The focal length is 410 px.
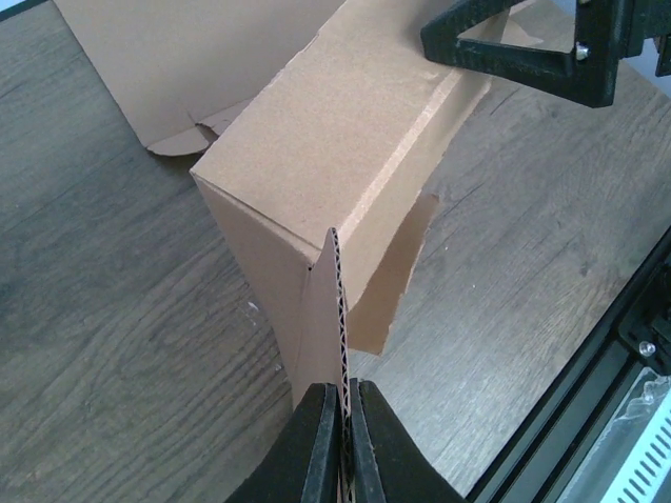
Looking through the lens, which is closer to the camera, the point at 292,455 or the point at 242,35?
the point at 292,455

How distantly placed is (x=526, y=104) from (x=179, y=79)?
0.427m

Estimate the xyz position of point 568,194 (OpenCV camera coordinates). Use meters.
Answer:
(0.279, -0.069, 0.489)

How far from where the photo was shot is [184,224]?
1.371 feet

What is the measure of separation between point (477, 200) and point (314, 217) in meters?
0.369

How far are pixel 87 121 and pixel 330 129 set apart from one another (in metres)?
0.396

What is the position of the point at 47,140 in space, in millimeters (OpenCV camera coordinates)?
(-300, -116, 430)

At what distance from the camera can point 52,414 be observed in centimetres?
34.8

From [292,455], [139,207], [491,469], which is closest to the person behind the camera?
[292,455]

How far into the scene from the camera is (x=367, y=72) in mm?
177

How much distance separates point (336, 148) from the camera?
158mm

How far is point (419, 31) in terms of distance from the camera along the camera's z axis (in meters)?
0.189

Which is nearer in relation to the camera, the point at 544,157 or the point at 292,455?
the point at 292,455

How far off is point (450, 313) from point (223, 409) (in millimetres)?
238

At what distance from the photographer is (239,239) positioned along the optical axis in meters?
0.175

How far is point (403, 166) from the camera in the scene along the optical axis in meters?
0.167

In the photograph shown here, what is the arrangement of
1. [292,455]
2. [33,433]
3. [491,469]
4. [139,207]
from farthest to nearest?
[139,207]
[491,469]
[33,433]
[292,455]

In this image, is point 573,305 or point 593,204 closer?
point 573,305

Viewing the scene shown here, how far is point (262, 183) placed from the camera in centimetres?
15.3

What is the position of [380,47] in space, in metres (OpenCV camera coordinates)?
(0.020, -0.091, 0.183)

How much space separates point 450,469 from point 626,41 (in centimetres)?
35.7

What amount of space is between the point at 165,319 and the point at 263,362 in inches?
3.94

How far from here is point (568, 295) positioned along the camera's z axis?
17.54 inches
